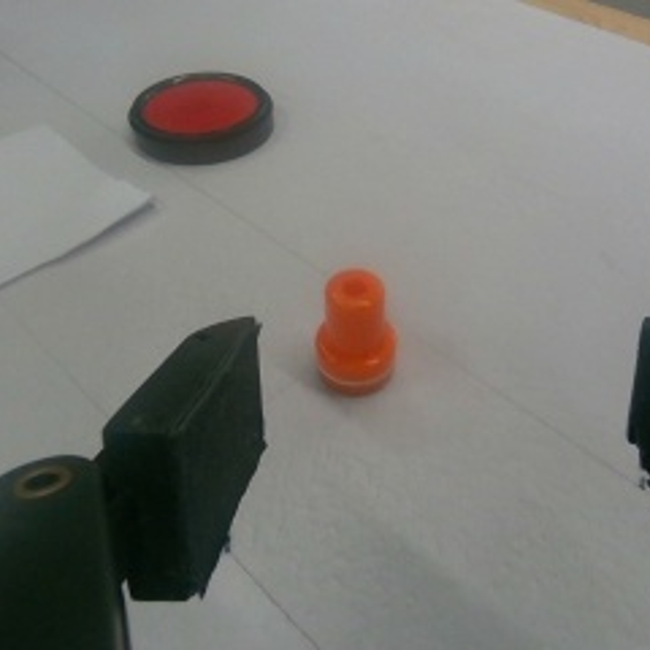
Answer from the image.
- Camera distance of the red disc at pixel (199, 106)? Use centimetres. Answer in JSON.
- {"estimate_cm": 29.0}
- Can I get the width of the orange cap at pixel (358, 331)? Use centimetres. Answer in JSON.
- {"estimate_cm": 2.4}
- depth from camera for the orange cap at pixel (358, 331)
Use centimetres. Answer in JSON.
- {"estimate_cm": 17.4}
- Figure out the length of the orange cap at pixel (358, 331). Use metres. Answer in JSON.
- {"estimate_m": 0.039}
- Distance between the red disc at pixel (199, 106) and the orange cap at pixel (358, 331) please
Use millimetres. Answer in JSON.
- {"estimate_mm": 181}
